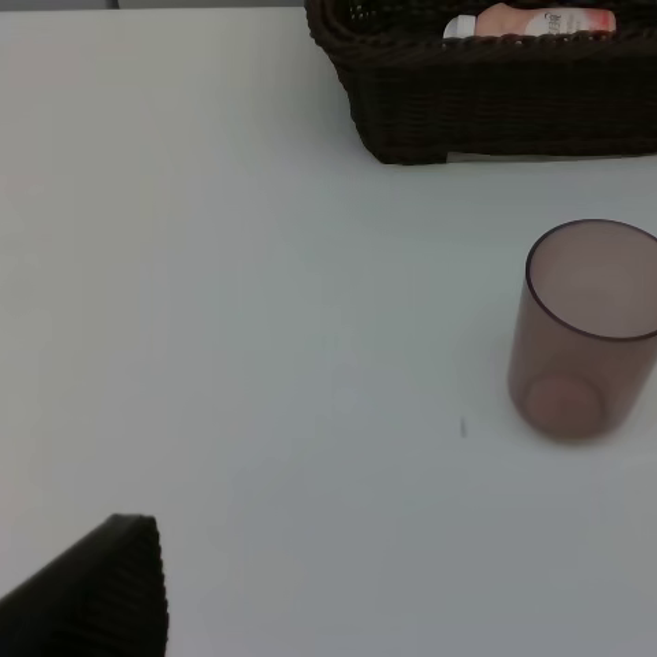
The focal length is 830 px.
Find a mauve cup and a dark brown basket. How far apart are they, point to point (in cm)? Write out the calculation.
Mauve cup: at (604, 300), depth ≈ 39.5 cm
Dark brown basket: at (641, 89), depth ≈ 49.0 cm
Gap in the image plane ≈ 13.4 cm
Depth gap = 49.0 - 39.5 = 9.5 cm
Straight-line distance = sqrt(gap in the image plane^2 + depth gap^2) = sqrt(13.4^2 + 9.5^2) = 16.4 cm
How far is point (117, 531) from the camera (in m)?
0.111
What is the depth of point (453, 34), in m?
0.569
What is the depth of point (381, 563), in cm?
36.9
